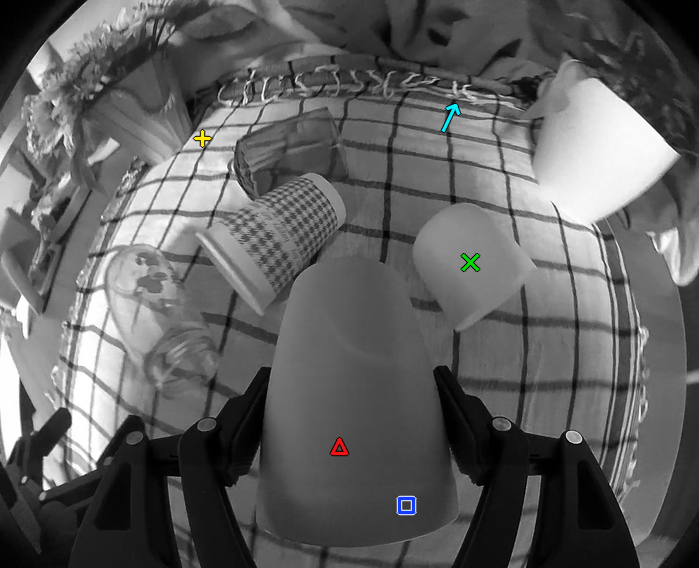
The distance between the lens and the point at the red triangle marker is 0.071 meters.
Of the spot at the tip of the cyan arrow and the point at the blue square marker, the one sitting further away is the spot at the tip of the cyan arrow.
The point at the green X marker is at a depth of 0.140 meters.
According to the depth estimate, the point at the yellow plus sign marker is 0.291 meters from the camera.
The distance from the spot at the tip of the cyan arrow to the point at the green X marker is 0.273 meters.
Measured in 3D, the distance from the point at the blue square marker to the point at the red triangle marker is 0.029 meters.
